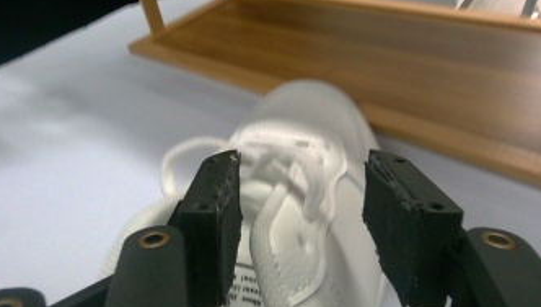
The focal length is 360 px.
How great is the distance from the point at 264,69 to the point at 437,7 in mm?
219

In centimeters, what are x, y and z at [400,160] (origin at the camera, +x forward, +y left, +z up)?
(9.5, -3.5, -0.2)

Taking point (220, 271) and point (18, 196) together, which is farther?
point (18, 196)

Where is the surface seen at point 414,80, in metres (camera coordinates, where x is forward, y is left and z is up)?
(0.313, -0.128, 0.064)

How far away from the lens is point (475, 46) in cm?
34.0

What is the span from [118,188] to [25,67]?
0.31 meters

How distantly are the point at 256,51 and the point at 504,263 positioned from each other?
36.2 cm

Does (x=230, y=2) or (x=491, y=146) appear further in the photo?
(x=230, y=2)

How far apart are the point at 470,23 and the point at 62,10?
47.34 inches

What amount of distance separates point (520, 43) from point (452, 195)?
0.21 meters

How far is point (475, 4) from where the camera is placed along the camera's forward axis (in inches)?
69.64

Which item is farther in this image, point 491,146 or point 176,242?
point 491,146

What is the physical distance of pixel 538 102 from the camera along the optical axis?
0.887 ft

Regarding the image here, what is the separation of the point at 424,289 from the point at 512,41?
0.36 meters

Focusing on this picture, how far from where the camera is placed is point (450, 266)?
7.1 centimetres

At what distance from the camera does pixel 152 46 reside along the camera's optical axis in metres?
0.43

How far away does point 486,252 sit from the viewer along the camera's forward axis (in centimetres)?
6.3

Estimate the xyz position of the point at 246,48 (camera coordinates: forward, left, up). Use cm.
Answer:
(40.2, 2.7, 11.9)

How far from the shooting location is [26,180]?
0.29 meters

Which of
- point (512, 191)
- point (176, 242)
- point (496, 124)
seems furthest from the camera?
point (496, 124)

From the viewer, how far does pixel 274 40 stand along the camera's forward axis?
15.96 inches

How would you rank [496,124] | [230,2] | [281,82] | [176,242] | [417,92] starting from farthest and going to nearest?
[230,2] → [281,82] → [417,92] → [496,124] → [176,242]

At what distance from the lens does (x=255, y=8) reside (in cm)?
48.2
